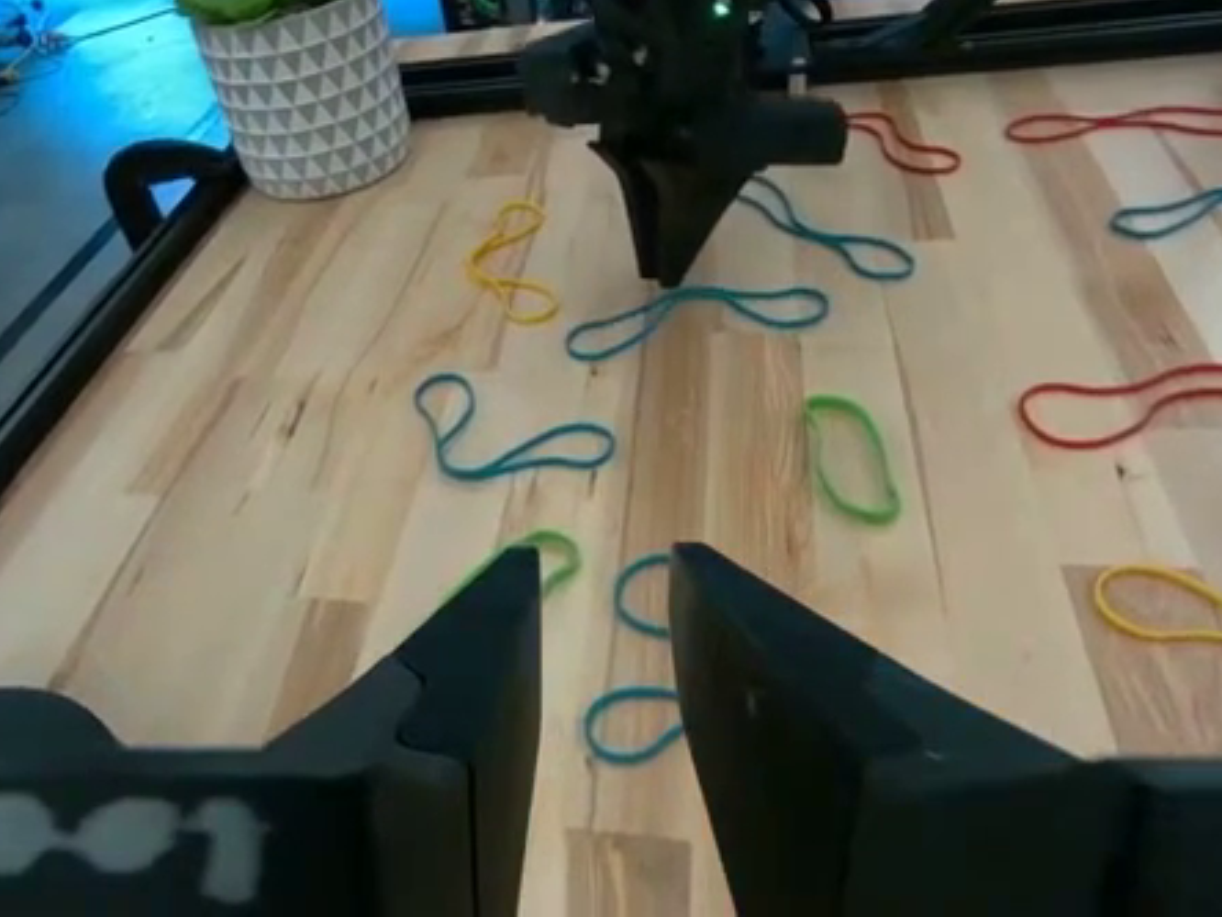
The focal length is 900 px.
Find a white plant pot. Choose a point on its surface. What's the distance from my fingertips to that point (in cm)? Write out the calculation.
Where the fingertips would meet: pixel (613, 586), depth ≈ 11.0 cm
White plant pot: pixel (301, 67), depth ≈ 59.1 cm
Ahead = object depth − fingertip depth = 59.1 − 11.0 = 48.1 cm
Right of the fingertips ≈ -16.3 cm
Down from the fingertips ≈ -26.1 cm
Straight-line distance = √(ahead² + right² + down²) = √(48.1² + (-16.3)² + (-26.1)²) = 57.1 cm
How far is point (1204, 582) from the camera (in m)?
0.32
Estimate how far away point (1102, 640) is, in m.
0.31
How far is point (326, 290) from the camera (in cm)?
55.6
